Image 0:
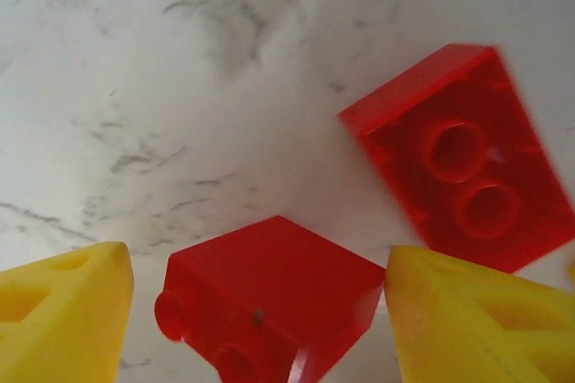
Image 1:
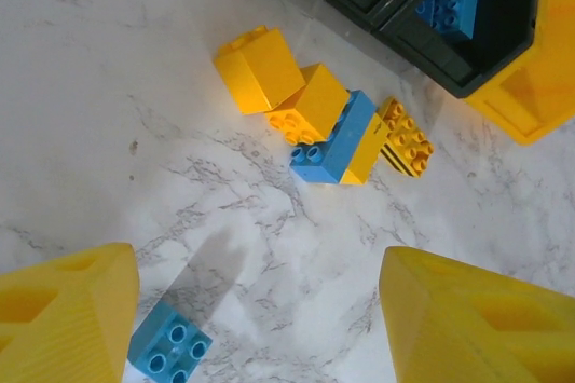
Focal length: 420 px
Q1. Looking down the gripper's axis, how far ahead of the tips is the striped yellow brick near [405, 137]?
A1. 210 millimetres

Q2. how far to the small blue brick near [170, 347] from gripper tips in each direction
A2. 45 millimetres left, 125 millimetres down and 62 millimetres forward

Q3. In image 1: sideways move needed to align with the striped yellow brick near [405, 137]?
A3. 108 millimetres right

